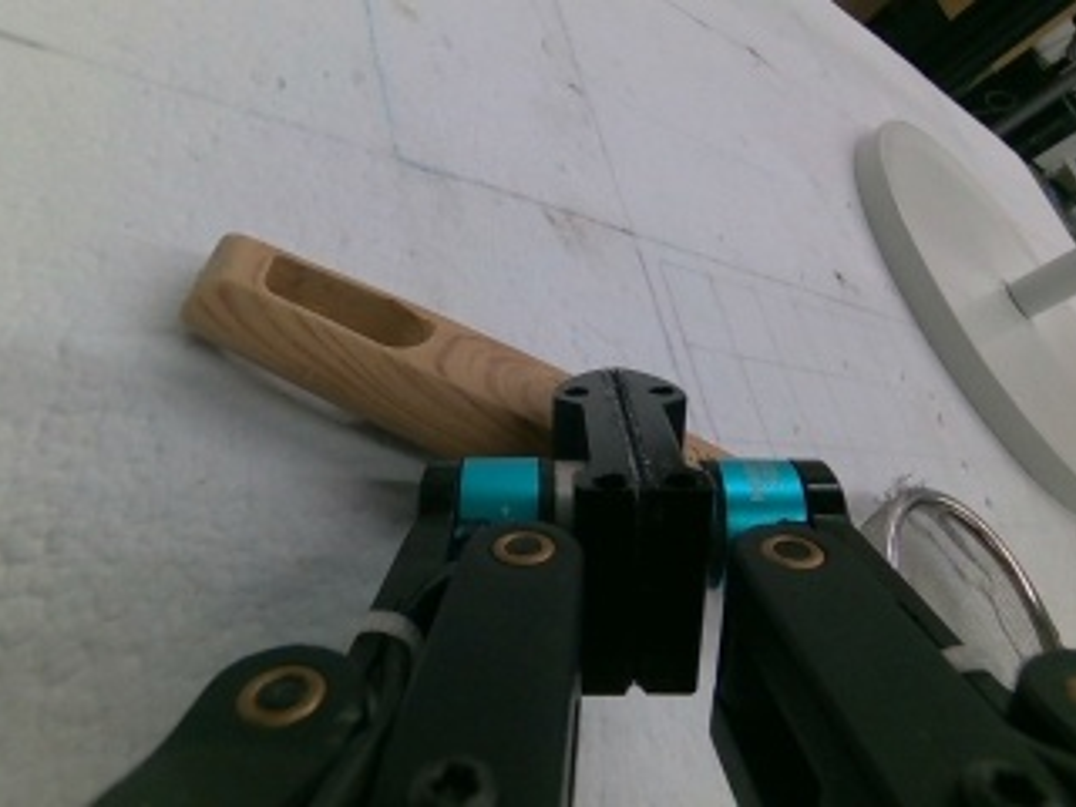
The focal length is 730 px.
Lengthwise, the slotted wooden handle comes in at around 0.05 m.
